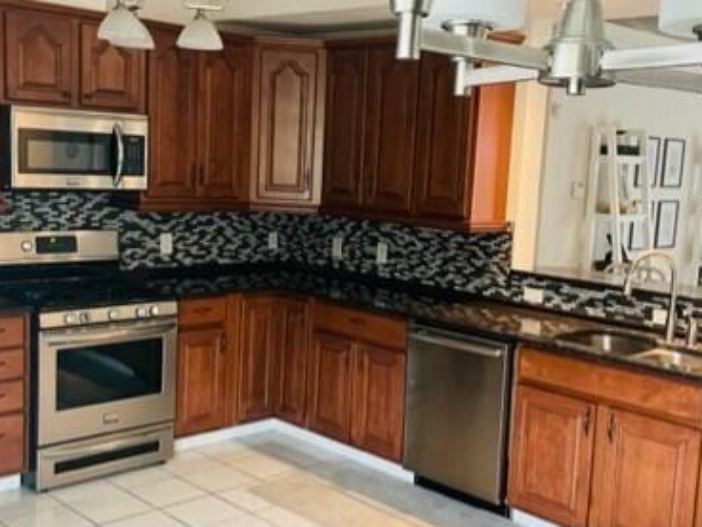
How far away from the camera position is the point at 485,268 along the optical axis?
16.2ft

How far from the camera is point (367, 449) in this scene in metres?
4.87

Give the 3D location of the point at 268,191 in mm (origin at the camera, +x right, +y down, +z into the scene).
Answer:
(-494, -425, 5362)

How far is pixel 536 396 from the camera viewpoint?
4010 mm

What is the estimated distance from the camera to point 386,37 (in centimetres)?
501

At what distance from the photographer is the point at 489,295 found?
493cm

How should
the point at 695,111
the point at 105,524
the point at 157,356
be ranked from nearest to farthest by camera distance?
the point at 105,524 → the point at 157,356 → the point at 695,111

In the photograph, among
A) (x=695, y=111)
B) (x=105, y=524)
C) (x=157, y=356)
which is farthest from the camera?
(x=695, y=111)

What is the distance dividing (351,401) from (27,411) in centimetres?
168

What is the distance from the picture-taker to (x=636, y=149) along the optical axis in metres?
5.67

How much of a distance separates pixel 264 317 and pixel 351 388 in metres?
0.71

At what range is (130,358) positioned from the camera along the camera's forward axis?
15.1 feet

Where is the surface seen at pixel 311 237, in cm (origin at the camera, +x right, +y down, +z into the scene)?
(-26, -17, 593)

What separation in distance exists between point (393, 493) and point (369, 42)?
97.2 inches

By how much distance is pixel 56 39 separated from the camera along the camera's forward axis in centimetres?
441

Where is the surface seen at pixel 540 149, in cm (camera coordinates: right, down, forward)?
(103, -61, 485)

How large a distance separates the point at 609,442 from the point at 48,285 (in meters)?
2.87

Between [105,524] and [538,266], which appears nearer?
[105,524]

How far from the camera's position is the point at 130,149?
4.65 metres

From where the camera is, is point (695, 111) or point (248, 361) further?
point (695, 111)

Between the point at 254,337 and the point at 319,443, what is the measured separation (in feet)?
2.40

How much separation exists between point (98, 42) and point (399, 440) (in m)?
2.54

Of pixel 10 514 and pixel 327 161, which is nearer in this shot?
pixel 10 514
